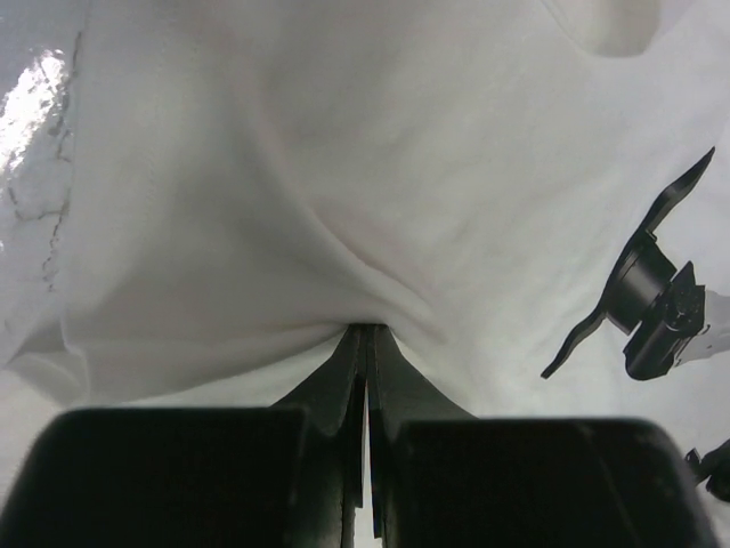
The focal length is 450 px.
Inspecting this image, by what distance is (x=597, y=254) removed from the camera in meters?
0.184

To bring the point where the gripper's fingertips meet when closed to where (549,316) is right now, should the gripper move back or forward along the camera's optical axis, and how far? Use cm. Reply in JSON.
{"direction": "forward", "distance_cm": 3.9}

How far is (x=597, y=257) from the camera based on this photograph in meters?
0.185

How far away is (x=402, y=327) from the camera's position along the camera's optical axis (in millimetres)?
158

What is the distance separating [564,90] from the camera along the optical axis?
14.8cm

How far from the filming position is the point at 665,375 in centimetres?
25.0

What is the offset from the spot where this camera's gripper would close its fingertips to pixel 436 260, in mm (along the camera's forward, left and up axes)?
(4, -24, 24)

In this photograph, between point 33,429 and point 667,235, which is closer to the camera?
point 33,429

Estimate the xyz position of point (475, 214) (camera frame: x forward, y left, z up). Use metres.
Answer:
(0.153, -0.035, 0.021)

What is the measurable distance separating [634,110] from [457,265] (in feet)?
0.286

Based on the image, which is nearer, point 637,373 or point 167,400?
point 167,400

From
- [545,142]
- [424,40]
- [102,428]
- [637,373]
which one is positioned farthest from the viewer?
[637,373]

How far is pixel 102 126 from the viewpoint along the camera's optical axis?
102mm

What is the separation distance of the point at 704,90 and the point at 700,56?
1.3 cm

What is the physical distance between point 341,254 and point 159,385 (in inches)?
2.62

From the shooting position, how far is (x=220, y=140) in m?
0.113

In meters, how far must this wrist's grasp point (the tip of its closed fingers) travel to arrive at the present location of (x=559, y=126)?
0.096

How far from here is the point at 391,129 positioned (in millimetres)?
131

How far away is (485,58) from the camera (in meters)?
0.133

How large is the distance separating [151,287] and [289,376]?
0.173 ft

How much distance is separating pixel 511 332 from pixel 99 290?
0.479 ft

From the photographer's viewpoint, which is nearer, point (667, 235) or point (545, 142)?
point (545, 142)

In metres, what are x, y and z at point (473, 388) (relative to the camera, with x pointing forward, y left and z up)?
(0.188, -0.043, -0.048)

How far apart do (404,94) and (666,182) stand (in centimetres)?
12.7

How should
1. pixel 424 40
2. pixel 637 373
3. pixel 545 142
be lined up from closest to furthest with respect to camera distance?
pixel 424 40
pixel 545 142
pixel 637 373

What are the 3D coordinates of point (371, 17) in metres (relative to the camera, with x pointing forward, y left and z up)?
(0.116, 0.000, 0.067)

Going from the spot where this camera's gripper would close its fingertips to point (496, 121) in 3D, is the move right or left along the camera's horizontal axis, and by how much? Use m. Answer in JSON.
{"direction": "right", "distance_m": 0.042}
